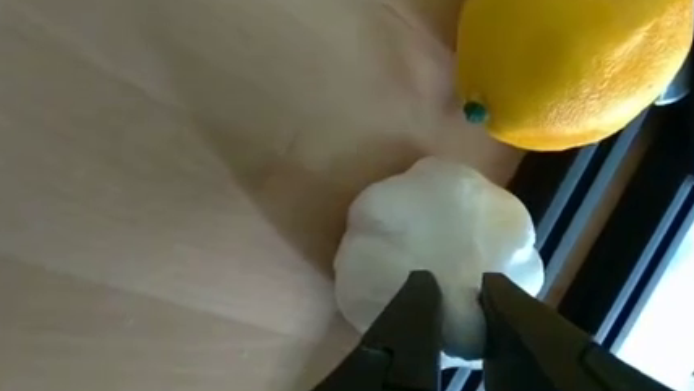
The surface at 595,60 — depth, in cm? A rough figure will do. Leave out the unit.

11

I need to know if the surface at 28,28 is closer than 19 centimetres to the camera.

yep

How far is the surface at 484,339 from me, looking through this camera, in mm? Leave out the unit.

95

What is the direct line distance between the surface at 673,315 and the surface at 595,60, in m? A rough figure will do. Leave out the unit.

0.17

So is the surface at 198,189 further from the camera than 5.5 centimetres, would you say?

yep

